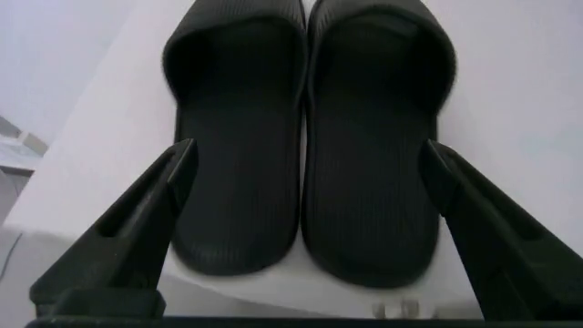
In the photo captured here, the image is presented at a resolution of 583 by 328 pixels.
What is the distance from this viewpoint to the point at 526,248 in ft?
0.24

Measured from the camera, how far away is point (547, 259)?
7.1 centimetres

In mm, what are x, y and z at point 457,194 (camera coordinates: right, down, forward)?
(55, 10, 97)

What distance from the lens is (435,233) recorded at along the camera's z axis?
17.2 cm

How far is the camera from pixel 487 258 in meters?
0.08

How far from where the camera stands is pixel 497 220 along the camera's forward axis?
0.267 feet

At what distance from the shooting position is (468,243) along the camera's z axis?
3.61 inches

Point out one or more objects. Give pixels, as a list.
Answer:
- black slippers (239, 137)

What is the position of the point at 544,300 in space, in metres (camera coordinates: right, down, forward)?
(0.055, 0.030, 0.065)

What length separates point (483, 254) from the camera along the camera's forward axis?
85 millimetres

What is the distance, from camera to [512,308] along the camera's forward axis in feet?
0.24

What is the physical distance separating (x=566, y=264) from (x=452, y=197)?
0.03m
